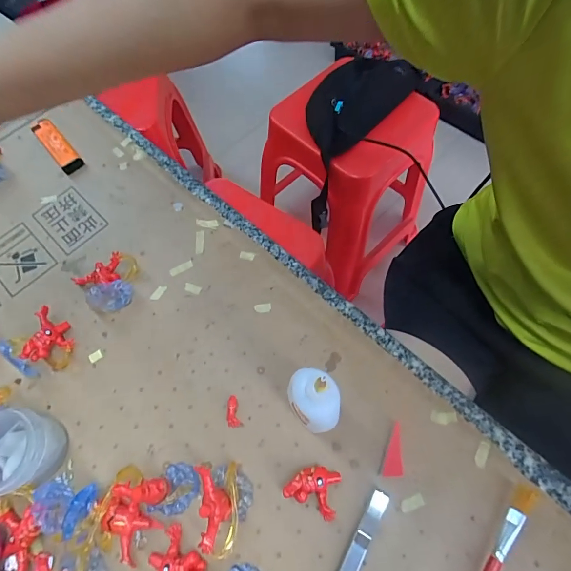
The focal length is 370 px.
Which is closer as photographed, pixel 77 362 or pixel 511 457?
pixel 511 457

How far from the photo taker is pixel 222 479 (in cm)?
26.8

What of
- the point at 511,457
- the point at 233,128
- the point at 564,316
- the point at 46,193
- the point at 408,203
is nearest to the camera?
the point at 511,457

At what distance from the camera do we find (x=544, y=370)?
1.388 ft

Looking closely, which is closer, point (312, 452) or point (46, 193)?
point (312, 452)

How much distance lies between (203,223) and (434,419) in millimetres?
271

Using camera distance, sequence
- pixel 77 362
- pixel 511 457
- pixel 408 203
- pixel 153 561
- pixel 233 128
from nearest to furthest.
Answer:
1. pixel 153 561
2. pixel 511 457
3. pixel 77 362
4. pixel 408 203
5. pixel 233 128

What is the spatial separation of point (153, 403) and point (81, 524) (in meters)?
0.088

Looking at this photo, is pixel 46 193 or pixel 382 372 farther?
pixel 46 193

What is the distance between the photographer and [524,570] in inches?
9.69

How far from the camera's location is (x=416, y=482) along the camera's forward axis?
0.878 feet

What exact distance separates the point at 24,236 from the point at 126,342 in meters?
0.168

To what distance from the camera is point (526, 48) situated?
175 millimetres

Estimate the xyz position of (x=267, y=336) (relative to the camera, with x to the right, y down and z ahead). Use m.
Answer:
(-0.016, 0.044, 0.315)

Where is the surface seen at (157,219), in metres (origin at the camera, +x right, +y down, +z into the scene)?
(-0.130, -0.067, 0.372)

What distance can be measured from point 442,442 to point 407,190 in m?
0.968

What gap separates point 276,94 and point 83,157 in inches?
38.72

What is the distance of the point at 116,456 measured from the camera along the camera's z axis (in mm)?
284

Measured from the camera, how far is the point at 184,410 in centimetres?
29.5

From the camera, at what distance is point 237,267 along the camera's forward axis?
1.124ft

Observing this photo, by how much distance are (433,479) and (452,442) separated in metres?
0.031

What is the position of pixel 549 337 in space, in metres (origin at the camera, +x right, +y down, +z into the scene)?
(0.270, 0.053, 0.376)

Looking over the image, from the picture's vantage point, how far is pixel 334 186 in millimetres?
763
